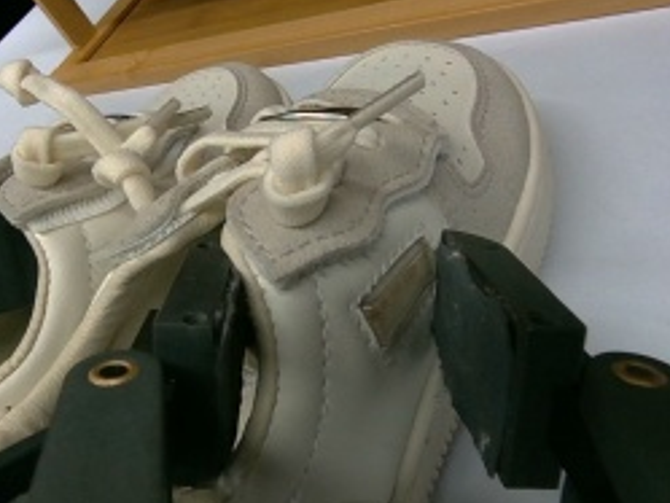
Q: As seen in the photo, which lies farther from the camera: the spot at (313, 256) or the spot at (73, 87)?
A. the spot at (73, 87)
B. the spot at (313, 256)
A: A
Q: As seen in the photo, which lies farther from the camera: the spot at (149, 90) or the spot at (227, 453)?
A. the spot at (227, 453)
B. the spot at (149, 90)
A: B
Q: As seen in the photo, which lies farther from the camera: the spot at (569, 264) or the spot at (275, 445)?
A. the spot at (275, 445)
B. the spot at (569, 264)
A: B
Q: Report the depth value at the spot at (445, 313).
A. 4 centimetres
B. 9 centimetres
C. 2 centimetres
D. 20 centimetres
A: B
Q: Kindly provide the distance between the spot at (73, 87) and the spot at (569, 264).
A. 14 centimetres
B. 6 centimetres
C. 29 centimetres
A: C
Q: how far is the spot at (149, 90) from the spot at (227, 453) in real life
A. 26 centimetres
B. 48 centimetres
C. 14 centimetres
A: A
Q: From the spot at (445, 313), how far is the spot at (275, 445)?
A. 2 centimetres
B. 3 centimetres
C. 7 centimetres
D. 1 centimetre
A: B
